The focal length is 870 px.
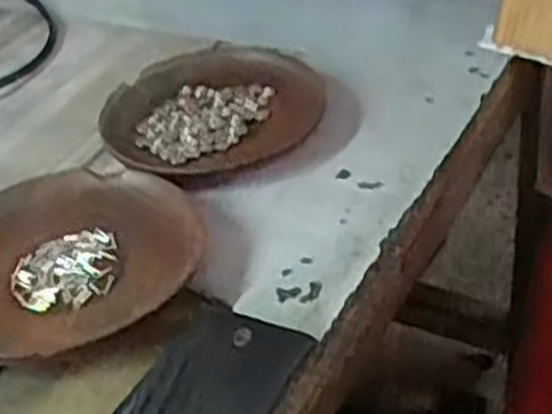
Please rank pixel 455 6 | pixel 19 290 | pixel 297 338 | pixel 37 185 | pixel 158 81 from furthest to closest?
pixel 455 6, pixel 158 81, pixel 37 185, pixel 19 290, pixel 297 338

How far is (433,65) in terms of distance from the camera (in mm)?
472

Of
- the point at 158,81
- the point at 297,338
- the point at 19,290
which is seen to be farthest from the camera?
the point at 158,81

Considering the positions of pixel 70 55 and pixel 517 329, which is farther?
pixel 517 329

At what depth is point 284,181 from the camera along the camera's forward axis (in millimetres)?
415

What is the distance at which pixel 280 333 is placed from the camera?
0.327 metres

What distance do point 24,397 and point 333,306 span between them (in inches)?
4.74

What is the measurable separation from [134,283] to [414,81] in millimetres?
195

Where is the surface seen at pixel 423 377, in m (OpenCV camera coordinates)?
(0.116, 0.133, 0.678)

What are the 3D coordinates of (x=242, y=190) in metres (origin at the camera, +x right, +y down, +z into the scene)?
(-0.016, -0.008, 0.411)

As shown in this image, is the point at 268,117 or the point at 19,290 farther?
the point at 268,117

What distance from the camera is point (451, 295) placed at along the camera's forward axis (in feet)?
2.105

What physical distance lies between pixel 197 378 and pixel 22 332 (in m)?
0.076

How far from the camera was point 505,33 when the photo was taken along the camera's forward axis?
1.589 feet

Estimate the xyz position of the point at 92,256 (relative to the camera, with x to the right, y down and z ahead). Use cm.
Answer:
(-7.8, 2.1, 37.7)

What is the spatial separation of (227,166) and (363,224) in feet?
0.257

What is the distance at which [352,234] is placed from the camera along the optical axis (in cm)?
38.1

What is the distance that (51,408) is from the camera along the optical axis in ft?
1.055

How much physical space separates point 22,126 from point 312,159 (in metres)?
0.169

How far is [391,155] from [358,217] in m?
0.043

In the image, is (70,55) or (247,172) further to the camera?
(70,55)

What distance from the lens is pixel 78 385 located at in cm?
32.6

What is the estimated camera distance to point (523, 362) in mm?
652
